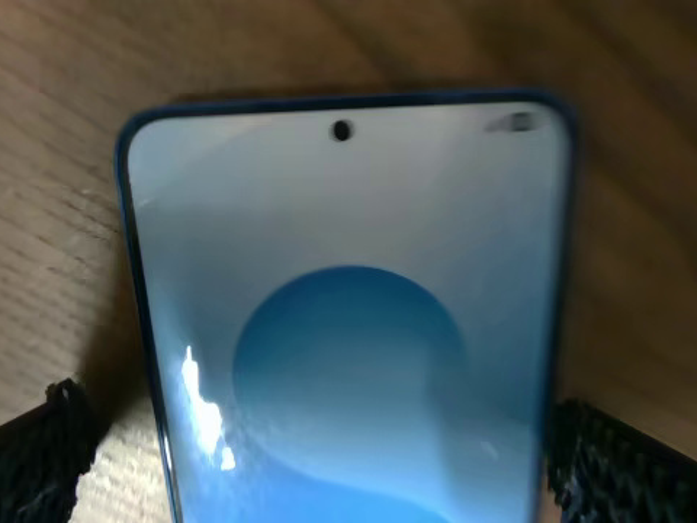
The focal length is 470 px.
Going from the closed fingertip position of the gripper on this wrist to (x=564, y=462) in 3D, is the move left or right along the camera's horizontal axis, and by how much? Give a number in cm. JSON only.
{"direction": "right", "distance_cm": 4.9}

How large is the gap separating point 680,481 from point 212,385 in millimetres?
77

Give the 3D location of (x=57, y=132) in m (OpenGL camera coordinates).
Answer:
(-0.052, 0.023, -0.080)

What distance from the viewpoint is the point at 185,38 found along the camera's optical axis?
0.08 m

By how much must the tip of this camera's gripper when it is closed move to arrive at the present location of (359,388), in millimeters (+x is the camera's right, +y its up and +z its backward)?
(9, 9, 1)

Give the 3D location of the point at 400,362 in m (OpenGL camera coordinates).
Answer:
(0.010, -0.020, -0.093)

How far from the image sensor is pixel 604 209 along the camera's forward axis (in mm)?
90

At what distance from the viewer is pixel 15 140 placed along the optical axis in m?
0.08

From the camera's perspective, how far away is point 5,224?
8.4 cm

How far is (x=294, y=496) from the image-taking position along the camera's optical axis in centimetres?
9.9

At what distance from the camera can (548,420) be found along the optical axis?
0.10 m

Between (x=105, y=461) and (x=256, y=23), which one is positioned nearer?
(x=256, y=23)

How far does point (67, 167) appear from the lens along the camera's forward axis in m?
0.08

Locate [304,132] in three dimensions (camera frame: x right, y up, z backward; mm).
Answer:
(-8, 22, -82)

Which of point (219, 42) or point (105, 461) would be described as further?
point (105, 461)

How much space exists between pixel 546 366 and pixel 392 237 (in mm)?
42

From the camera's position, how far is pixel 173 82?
80 millimetres

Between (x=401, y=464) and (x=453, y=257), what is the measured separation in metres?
0.04

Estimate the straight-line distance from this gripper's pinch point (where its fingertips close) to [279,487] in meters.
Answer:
0.02

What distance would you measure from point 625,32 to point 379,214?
5.1 centimetres

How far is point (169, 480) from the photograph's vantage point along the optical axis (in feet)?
0.33

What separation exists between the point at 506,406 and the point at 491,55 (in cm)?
6.7

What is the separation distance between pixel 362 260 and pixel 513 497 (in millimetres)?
63

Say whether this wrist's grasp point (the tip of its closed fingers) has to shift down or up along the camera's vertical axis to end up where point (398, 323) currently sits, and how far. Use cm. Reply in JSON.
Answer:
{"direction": "up", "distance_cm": 2.2}
